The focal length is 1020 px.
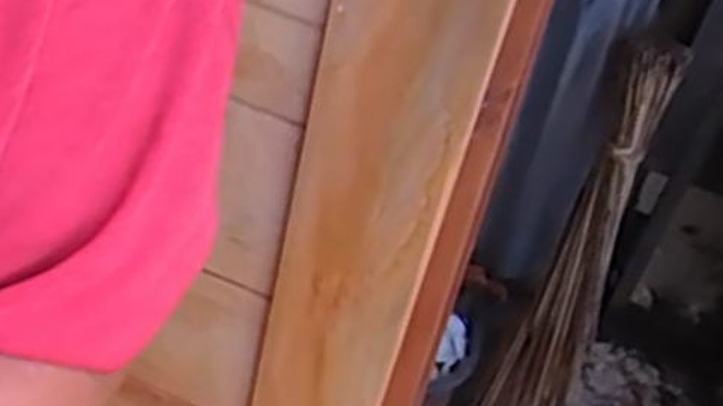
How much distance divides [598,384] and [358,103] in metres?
0.928

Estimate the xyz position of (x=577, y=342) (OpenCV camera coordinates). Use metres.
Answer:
(0.278, 0.179, 1.349)

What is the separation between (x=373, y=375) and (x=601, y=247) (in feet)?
1.471

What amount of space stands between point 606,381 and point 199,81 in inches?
54.64

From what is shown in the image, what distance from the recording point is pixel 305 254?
35.64 inches

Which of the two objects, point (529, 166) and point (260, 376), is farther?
point (529, 166)

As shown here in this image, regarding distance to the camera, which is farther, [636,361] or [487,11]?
[636,361]

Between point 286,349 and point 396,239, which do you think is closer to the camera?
point 396,239

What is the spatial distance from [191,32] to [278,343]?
0.729m

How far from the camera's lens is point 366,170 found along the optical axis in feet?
2.705

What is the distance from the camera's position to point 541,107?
1.332 m

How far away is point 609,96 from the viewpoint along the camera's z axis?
1.265 m

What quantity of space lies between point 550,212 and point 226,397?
1.956 feet

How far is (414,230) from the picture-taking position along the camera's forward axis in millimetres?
846

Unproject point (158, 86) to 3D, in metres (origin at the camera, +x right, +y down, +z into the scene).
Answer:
(-0.055, -0.032, 0.275)

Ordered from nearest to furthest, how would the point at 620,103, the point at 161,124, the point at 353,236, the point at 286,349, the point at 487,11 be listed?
the point at 161,124 < the point at 487,11 < the point at 353,236 < the point at 286,349 < the point at 620,103

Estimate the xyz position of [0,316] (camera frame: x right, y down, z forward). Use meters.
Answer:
(-0.107, 0.034, 0.296)

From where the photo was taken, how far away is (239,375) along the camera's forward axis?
1.045 metres

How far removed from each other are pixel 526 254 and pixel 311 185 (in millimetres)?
750

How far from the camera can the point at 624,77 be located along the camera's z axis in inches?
47.73

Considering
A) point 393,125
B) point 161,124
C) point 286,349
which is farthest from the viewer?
point 286,349

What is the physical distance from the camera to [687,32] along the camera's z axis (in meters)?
1.164

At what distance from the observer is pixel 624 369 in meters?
1.610
